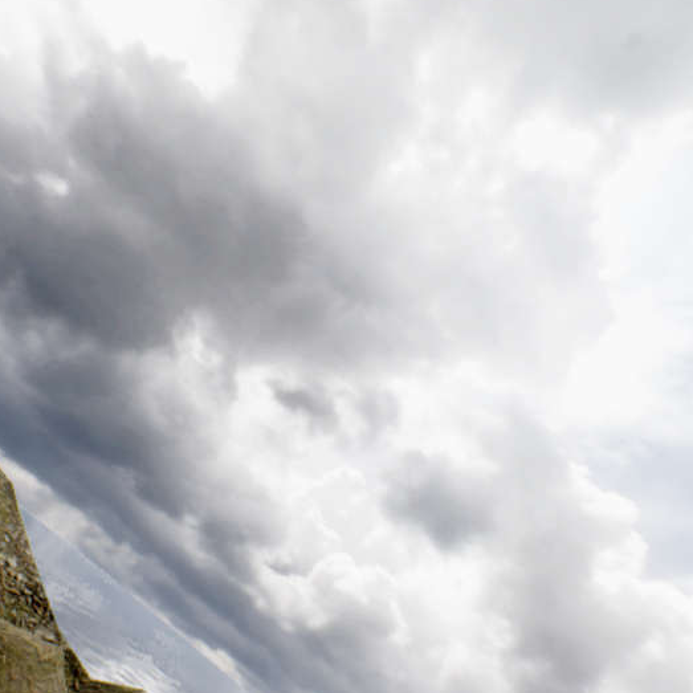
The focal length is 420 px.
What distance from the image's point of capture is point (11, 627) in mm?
18371

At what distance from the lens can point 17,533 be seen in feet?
139

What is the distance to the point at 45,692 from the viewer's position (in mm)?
16602

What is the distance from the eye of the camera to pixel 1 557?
125 feet

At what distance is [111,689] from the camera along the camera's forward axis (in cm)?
3293

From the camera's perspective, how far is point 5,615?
34.5 meters

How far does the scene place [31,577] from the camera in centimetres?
3938

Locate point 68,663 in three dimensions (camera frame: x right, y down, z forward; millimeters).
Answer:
(-23782, 27008, 34358)

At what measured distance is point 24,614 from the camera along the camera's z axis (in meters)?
35.8

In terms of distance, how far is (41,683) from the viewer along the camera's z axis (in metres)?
16.6
